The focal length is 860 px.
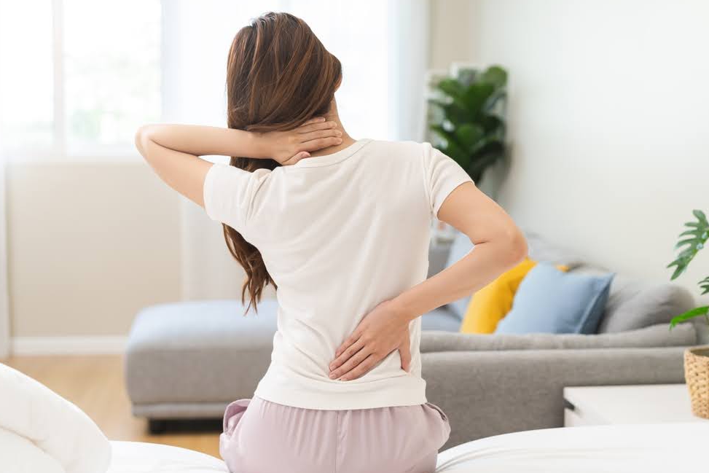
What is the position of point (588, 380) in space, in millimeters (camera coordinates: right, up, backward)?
(628, -386, -2322)

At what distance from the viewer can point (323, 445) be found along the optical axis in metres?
1.31

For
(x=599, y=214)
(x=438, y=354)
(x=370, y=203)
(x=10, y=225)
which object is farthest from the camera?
(x=10, y=225)

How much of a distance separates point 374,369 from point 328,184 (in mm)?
300

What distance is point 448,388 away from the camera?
2.31m

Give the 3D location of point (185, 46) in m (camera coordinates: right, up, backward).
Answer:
(-0.99, 1.11, -5.04)

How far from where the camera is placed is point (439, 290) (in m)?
1.36

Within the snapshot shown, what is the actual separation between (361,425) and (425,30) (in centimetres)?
432

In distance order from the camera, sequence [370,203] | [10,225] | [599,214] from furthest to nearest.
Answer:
[10,225] > [599,214] > [370,203]

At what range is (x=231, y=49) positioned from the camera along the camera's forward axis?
4.58ft

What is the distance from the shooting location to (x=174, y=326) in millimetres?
3675

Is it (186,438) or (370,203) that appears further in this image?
(186,438)

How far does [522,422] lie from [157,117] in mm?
3586

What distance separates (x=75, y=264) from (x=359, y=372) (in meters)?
4.21

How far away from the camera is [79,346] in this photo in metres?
5.24

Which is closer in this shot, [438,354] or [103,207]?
[438,354]

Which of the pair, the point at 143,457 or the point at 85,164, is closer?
the point at 143,457

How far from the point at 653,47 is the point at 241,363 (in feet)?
6.42

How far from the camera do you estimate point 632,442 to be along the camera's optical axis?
1509 mm

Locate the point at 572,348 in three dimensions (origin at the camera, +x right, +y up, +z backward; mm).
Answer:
(629, -322, -2496)

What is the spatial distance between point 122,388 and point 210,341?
1.12 m

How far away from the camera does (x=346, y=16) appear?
206 inches

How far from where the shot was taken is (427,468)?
4.50 feet
